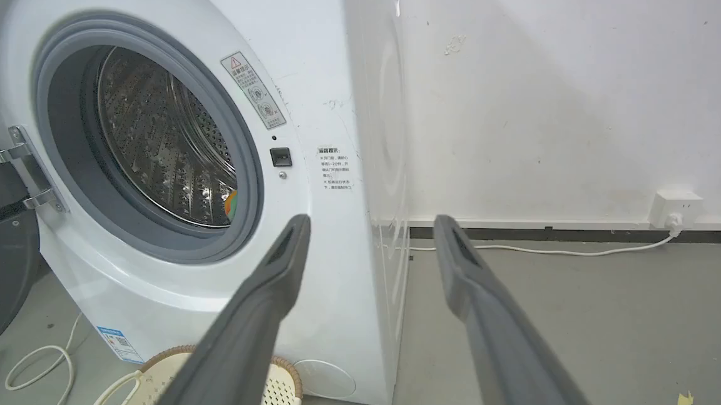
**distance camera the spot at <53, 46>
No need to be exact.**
Maybe 348 mm.

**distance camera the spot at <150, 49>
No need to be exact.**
Maybe 320 mm.

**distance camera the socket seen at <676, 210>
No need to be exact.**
Maybe 741 mm.

